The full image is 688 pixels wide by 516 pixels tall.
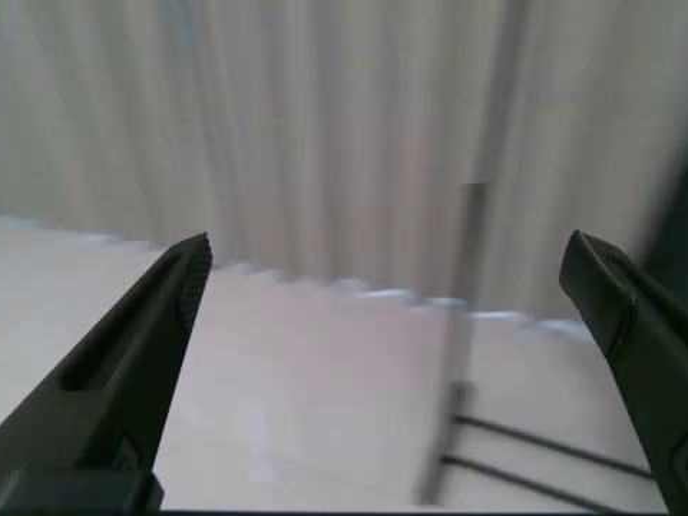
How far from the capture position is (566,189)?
1.374 m

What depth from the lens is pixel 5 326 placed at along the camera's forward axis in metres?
1.663

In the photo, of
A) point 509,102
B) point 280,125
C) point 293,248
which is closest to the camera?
point 509,102

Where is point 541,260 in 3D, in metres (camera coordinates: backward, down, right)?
(-1.509, 0.008, 0.646)

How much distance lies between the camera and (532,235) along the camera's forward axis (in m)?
1.475

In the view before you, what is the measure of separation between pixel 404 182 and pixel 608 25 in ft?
2.267

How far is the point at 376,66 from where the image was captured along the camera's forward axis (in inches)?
54.14

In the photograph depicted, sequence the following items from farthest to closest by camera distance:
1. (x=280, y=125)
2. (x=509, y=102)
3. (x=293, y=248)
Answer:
1. (x=293, y=248)
2. (x=280, y=125)
3. (x=509, y=102)

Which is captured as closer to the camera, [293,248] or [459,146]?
[459,146]

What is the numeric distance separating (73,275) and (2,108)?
767mm

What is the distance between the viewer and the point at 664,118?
3.912 ft

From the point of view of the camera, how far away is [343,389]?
4.618ft

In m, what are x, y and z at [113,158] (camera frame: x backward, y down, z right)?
(-1.865, -0.398, -0.918)

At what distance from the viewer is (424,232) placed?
1618mm

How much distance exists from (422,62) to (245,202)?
80.8 centimetres

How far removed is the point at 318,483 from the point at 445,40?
1224 millimetres

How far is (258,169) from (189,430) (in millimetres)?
886

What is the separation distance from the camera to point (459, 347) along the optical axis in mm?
1534

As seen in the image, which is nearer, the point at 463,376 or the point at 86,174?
the point at 463,376

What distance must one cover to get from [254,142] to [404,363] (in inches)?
35.38

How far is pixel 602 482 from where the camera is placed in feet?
3.728

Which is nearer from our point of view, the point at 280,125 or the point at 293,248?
the point at 280,125

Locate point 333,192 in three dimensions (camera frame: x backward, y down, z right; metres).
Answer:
(-1.643, -0.228, -0.035)
